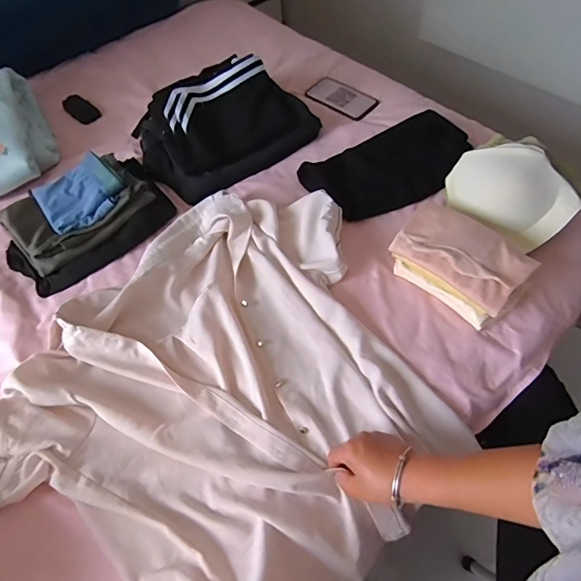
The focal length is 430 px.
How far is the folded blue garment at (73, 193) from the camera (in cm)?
78.9
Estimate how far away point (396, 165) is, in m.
0.797
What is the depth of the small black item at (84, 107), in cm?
106.4
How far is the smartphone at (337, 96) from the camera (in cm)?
99.7
